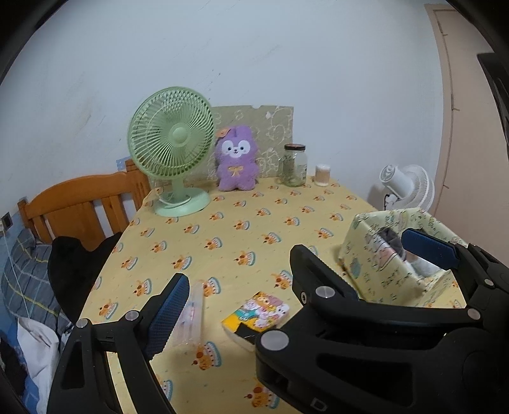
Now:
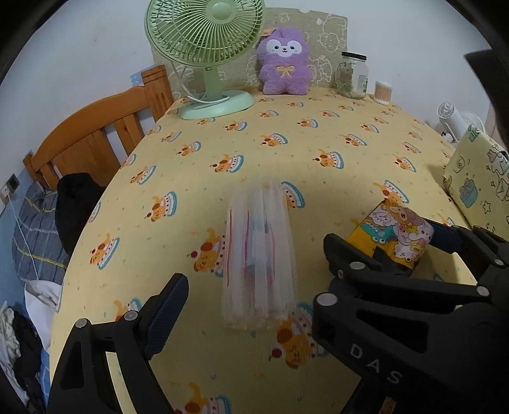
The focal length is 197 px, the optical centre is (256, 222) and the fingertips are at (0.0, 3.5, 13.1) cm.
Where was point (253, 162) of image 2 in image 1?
[196, 262]
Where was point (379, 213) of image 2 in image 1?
[249, 301]
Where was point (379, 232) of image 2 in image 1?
[245, 314]
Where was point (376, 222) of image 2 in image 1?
[245, 307]
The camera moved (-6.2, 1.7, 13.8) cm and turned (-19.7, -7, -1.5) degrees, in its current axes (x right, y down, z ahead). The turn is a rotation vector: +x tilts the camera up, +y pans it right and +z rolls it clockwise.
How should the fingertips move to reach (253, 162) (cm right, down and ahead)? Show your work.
Same point in image 1: (196, 262)
Lens distortion: too large to triangulate
Depth ≈ 21.3 cm
Right of the camera ≈ -0.4 cm
Down from the camera ≈ -6.8 cm
From the fingertips = (right, down, depth) − fingertips = (-0.4, -6.8, 21.3) − (0.0, 3.5, 13.1) = (-0.4, -10.3, 8.2) cm
Between the fingers? no
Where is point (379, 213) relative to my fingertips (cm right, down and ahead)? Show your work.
Same point in image 1: (249, 301)
Lens distortion: too large to triangulate
Depth ≈ 12.1 cm
Right of the camera ≈ 8.8 cm
Down from the camera ≈ -0.7 cm
From the fingertips = (right, down, depth) − fingertips = (8.8, -0.7, 12.1) − (0.0, 3.5, 13.1) = (8.8, -4.2, -1.0) cm
Between the fingers? no
